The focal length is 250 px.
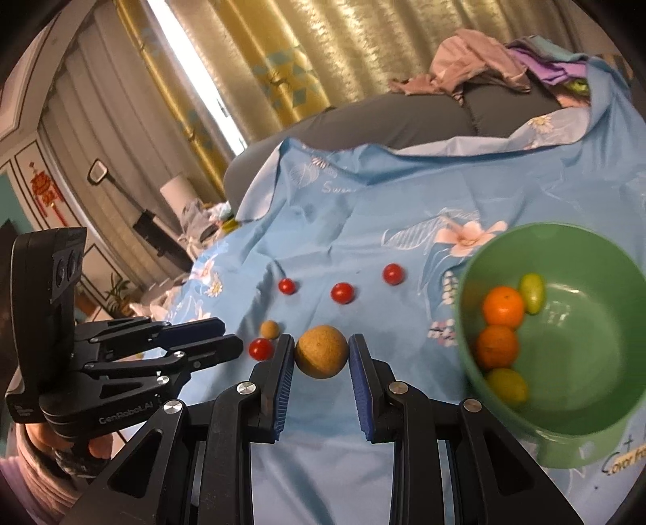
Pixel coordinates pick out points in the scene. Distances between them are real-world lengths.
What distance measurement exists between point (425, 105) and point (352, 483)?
0.698 m

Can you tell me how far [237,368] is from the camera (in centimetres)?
30.2

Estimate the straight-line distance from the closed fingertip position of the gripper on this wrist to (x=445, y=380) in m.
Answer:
0.116

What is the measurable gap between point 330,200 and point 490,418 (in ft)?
1.839

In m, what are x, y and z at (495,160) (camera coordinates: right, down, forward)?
(0.389, -0.261, 0.412)

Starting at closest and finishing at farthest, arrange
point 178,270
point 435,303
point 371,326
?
point 435,303 → point 371,326 → point 178,270

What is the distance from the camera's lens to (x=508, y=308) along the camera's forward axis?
0.179 meters

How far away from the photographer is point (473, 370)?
12.5 cm

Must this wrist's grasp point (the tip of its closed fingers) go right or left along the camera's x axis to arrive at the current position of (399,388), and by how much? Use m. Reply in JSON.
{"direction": "right", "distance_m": 0.026}

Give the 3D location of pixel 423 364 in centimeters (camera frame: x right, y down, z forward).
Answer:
(9.4, 8.0, 20.5)

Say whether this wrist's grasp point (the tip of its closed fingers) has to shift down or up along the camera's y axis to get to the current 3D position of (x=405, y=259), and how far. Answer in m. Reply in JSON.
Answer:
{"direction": "up", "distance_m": 0.061}

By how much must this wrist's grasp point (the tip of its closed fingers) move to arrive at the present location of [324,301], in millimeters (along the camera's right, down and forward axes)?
(3, -2, 222)

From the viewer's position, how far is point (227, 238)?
0.683 metres

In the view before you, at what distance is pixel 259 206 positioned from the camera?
715mm

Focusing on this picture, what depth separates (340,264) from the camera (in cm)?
38.5

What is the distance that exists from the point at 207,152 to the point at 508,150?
4.134 feet

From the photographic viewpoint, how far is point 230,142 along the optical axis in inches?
39.56

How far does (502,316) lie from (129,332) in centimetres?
31.1

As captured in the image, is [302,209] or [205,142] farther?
[205,142]

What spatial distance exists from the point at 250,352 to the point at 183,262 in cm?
134.5

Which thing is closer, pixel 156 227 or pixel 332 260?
pixel 332 260

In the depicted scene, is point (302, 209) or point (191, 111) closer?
point (302, 209)

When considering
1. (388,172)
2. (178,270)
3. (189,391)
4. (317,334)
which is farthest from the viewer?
(178,270)

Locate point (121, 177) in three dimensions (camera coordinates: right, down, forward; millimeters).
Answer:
(-1385, -691, 1202)

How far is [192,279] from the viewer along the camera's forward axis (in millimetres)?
545

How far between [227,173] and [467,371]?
0.844 m

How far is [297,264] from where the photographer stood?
414 mm
